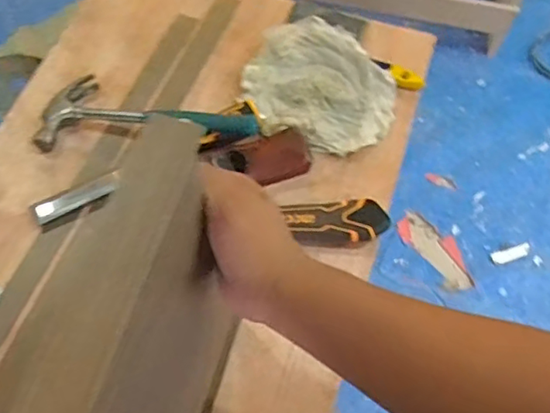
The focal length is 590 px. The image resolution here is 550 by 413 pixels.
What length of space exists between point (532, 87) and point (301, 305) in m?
1.597

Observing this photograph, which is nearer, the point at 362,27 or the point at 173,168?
the point at 173,168

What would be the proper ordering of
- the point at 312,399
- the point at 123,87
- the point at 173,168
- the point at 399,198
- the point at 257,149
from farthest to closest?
the point at 399,198 → the point at 123,87 → the point at 257,149 → the point at 312,399 → the point at 173,168

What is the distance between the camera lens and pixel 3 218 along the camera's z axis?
642mm

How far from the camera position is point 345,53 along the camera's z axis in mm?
716

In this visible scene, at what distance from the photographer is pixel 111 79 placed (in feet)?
2.366

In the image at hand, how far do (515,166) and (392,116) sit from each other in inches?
39.80

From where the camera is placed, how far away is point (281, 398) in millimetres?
555

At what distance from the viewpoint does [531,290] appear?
54.94 inches

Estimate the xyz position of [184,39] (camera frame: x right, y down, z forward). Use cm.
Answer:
(-11.5, -21.4, 76.3)

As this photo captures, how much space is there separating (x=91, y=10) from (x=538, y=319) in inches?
46.23

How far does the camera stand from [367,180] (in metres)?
0.658

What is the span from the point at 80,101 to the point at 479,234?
1092 mm

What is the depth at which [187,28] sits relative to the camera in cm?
77.0

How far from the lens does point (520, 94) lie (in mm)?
1714

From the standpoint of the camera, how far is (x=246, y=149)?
2.134ft

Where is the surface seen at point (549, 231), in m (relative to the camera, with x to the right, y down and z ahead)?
(0.702, 0.063, 1.481)

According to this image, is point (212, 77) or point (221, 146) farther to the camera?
point (212, 77)

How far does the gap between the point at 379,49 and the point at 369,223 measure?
0.276 m

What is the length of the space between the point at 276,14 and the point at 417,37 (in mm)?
185

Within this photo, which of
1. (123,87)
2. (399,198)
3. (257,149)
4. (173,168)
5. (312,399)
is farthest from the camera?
(399,198)

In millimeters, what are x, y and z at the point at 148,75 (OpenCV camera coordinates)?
(-155, -161, 733)

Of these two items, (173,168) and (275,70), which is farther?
(275,70)
